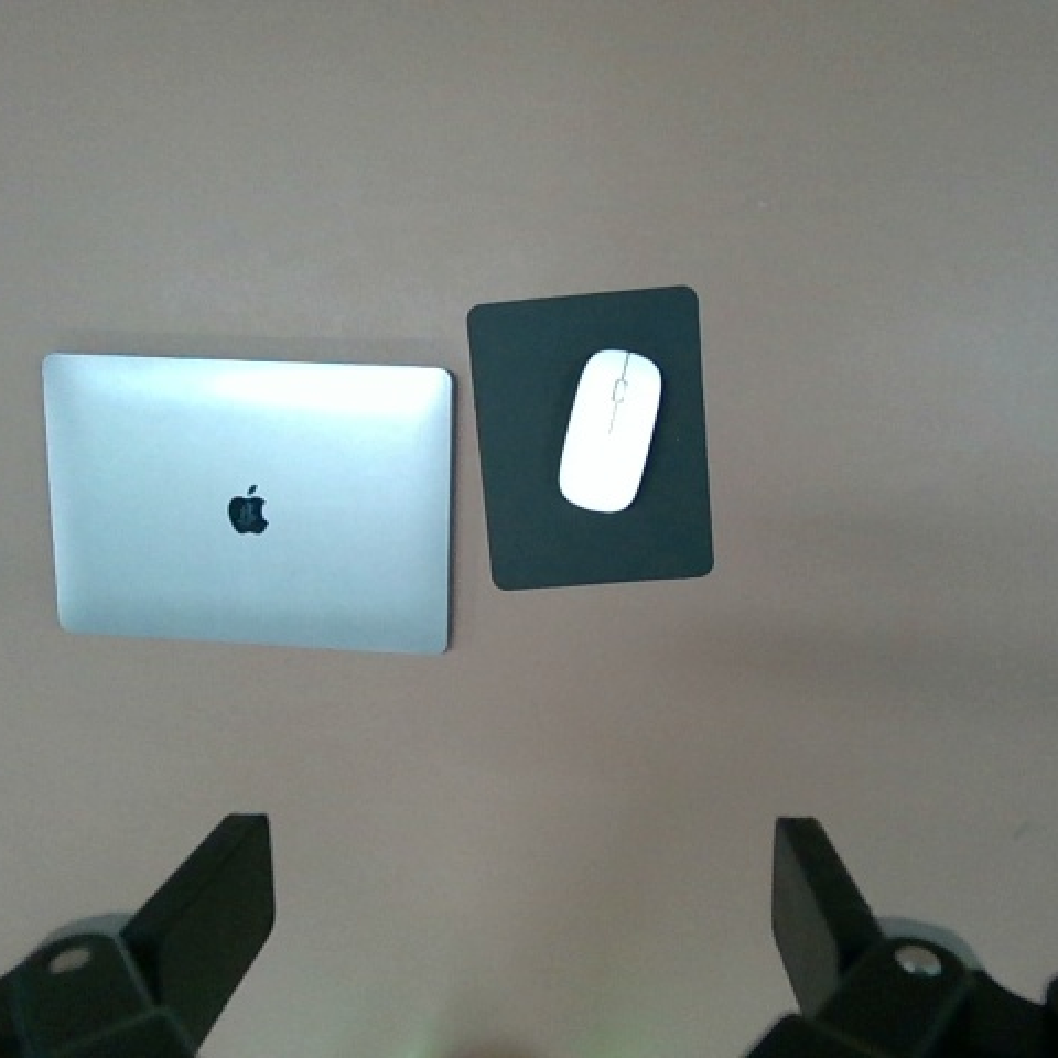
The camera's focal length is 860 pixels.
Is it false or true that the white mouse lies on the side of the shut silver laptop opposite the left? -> true
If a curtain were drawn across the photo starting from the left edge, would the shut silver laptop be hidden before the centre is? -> yes
